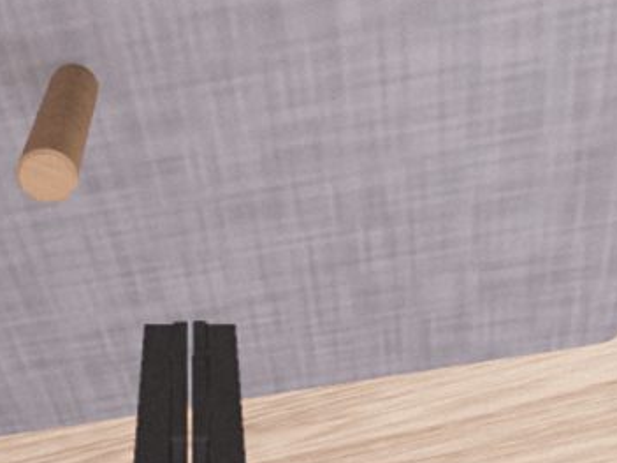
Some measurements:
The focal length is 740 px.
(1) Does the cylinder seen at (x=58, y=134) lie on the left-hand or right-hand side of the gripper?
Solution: Left.
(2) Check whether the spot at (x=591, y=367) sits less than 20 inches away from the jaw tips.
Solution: Yep.
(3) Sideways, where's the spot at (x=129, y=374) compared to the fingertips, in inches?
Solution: 1.4 inches left.
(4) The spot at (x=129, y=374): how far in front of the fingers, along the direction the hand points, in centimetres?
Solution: 18.8 centimetres.
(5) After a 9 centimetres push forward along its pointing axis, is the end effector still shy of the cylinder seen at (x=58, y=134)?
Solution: Yep.
